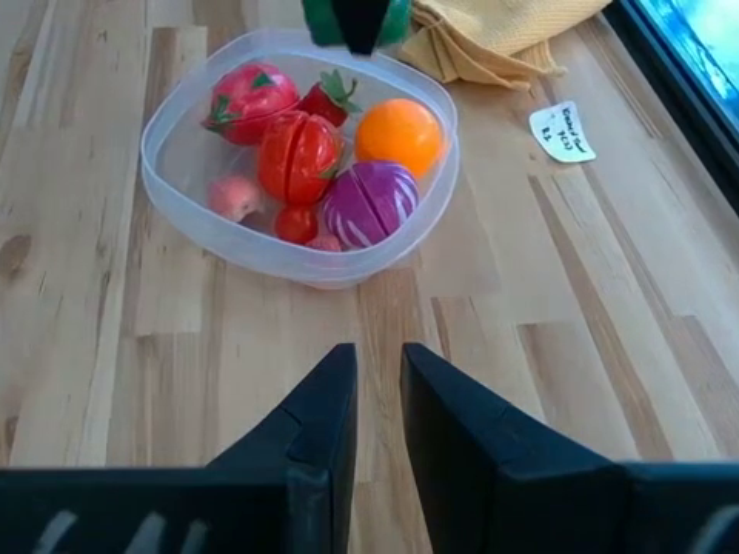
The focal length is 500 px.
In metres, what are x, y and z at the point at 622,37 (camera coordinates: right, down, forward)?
(0.230, -0.218, 0.469)

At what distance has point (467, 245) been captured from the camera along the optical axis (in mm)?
326

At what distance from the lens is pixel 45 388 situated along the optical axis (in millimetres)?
243

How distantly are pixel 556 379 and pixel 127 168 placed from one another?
11.76 inches

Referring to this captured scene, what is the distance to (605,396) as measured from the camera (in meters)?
0.282

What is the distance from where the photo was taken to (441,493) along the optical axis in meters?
0.079

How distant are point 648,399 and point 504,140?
203mm

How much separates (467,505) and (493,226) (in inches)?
11.20

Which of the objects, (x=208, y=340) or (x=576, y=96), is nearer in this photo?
(x=208, y=340)

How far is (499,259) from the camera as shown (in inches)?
12.72

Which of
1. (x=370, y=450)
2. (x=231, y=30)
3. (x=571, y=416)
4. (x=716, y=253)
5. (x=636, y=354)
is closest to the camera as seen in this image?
(x=370, y=450)

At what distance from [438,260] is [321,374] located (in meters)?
0.236

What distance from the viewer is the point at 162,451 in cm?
23.5

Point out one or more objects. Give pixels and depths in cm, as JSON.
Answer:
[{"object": "paper tag", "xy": [562, 131], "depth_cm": 39.3}]

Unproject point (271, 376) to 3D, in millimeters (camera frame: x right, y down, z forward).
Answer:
(-52, 53, 262)

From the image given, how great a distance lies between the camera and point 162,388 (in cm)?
25.1

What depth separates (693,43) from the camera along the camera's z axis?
0.456m

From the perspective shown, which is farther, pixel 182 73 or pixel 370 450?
pixel 182 73
